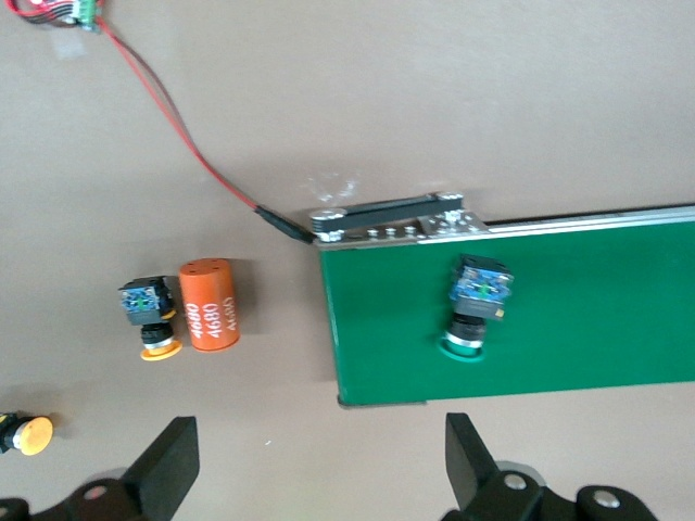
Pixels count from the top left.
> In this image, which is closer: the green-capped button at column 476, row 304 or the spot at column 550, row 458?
the green-capped button at column 476, row 304
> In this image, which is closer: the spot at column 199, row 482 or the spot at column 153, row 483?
the spot at column 153, row 483
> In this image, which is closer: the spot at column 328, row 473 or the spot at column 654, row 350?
the spot at column 654, row 350
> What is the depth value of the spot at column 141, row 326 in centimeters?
43.8 cm
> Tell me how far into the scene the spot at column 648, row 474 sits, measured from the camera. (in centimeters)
49.0 cm
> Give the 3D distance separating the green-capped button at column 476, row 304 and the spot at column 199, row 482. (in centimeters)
41.6 cm
